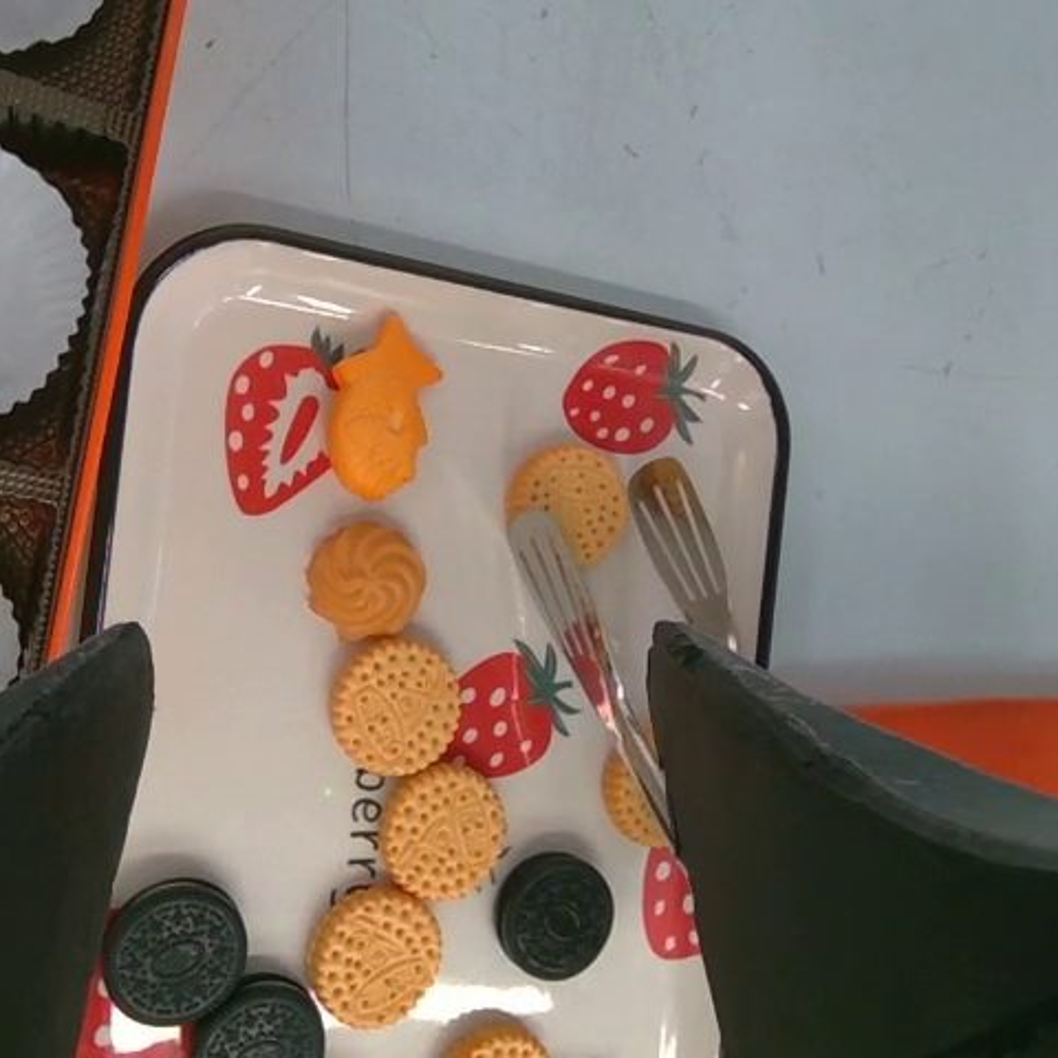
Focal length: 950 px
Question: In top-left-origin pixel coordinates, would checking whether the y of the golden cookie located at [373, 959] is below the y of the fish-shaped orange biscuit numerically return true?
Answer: no

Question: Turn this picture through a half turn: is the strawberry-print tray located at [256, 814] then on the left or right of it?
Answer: right

